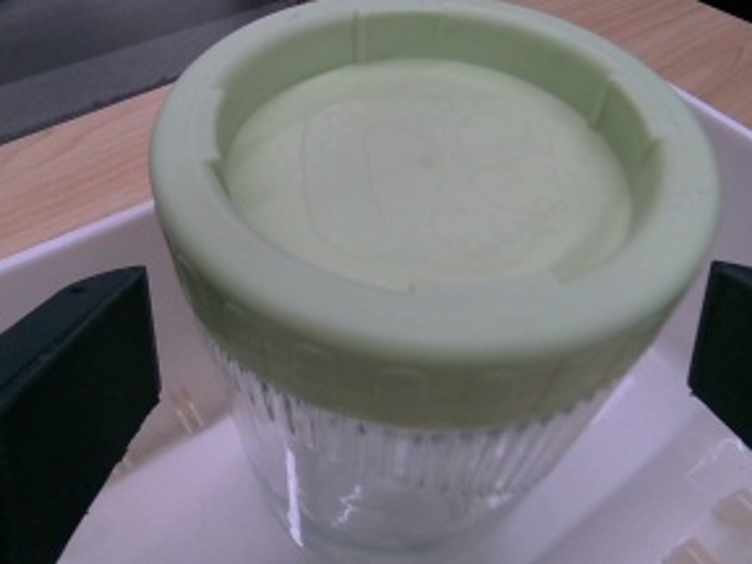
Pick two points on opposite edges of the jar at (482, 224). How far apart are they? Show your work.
Real size ~ 7.3 cm
Endpoints: (212, 337), (704, 133)
Size in pixels = sqrt((704 - 212)**2 + (337 - 133)**2) = 533 px
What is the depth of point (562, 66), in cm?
9.7
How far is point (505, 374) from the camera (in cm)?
5.9
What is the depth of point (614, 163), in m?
0.089
